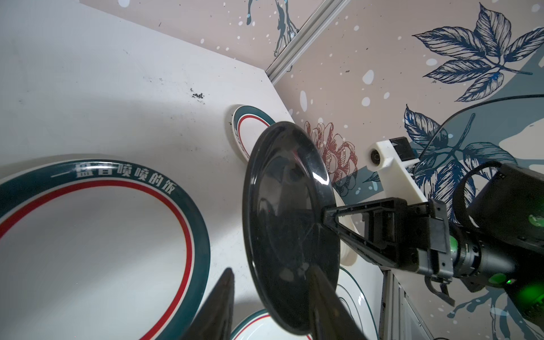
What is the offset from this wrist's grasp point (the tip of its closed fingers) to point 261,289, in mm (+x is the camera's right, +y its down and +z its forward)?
(-4, 11, 8)

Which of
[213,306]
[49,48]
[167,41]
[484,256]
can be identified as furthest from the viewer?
[167,41]

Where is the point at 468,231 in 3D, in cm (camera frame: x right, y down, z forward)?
(21.5, 6.7, 20.7)

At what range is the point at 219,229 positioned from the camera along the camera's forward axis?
0.263 m

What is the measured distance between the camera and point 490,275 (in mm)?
193

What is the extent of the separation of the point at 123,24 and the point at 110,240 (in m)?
0.329

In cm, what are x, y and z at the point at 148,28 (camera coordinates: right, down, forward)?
(-22.6, -23.8, 35.4)

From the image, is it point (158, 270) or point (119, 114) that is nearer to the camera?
point (158, 270)

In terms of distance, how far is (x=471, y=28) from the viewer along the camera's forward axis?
410 mm

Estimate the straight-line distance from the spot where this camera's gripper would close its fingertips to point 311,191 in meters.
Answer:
0.146

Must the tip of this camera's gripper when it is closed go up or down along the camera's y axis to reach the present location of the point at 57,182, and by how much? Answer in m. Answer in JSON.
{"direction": "up", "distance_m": 0.038}

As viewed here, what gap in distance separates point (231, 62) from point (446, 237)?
0.532 metres

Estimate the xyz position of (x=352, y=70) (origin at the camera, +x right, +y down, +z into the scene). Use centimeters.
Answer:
(23.7, -25.9, 55.6)

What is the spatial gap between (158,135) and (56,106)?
3.79 inches

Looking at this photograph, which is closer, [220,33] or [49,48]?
[49,48]

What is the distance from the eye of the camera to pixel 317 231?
0.218 meters

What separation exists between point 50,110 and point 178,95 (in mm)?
159

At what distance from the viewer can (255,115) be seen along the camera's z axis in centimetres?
44.9

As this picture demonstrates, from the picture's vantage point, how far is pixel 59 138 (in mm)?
188

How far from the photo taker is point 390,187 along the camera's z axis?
0.239 m

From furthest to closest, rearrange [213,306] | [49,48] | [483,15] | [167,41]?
[483,15], [167,41], [49,48], [213,306]

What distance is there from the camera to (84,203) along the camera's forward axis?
178 millimetres

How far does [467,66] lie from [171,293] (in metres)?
0.667

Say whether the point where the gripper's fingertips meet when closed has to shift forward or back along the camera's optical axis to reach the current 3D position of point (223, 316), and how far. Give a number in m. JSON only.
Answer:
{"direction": "back", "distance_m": 0.023}

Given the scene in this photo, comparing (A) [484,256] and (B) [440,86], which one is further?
(B) [440,86]

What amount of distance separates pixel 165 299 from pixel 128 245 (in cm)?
6.1

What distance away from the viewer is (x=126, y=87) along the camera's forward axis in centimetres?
26.3
